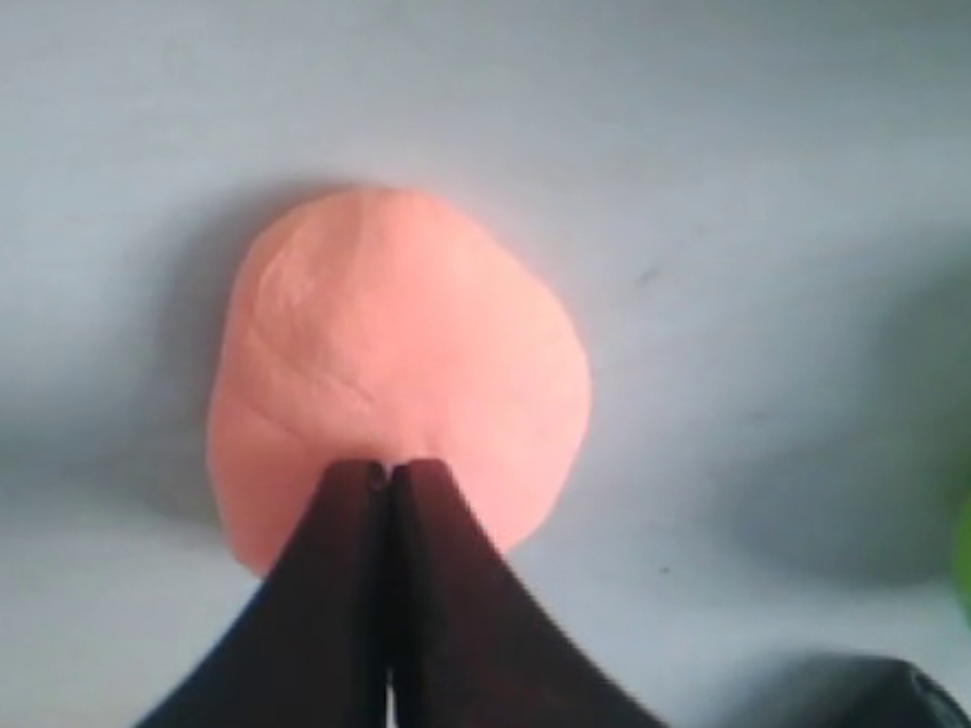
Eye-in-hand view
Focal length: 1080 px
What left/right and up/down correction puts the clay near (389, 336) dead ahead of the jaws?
Left: 0.0 in, up: 0.7 in
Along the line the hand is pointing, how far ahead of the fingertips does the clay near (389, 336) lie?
0.5 in
